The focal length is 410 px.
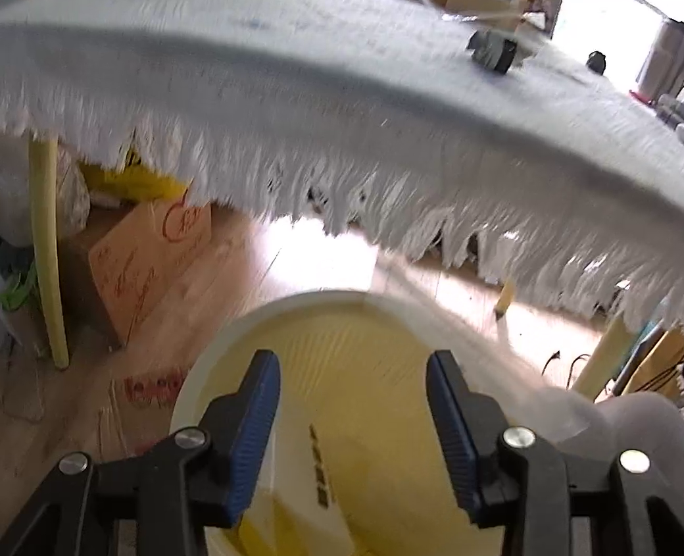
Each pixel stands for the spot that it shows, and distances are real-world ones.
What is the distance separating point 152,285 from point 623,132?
0.89m

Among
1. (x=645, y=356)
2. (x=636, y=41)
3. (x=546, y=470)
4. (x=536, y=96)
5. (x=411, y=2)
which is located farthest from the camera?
(x=636, y=41)

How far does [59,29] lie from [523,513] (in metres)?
0.37

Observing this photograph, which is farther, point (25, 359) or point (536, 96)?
point (25, 359)

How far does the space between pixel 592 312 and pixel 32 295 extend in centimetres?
83.6

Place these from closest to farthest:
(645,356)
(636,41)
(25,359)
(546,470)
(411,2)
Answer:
(546,470) → (411,2) → (25,359) → (645,356) → (636,41)

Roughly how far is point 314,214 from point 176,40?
0.15 m

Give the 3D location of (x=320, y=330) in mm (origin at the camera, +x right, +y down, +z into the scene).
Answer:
(-15, 37, 279)

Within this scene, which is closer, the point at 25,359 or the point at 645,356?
the point at 25,359

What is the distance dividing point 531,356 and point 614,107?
2.720 feet

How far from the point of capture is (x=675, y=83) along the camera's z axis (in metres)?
0.45

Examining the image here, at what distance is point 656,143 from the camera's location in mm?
294

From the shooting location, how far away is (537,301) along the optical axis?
268 millimetres

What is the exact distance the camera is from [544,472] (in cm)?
6.5

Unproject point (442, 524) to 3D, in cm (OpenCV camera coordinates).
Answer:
(6.6, 16.7, 23.0)

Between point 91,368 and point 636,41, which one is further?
point 636,41

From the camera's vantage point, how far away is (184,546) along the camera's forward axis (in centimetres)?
5.1

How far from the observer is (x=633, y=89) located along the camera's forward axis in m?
0.48

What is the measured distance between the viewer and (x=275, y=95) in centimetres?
21.9

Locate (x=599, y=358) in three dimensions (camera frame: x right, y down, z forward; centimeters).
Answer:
(32.6, 10.8, 43.2)

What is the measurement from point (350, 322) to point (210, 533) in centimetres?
17.0

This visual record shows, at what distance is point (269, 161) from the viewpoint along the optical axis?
25.0 centimetres

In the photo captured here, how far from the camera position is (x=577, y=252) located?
0.24 metres
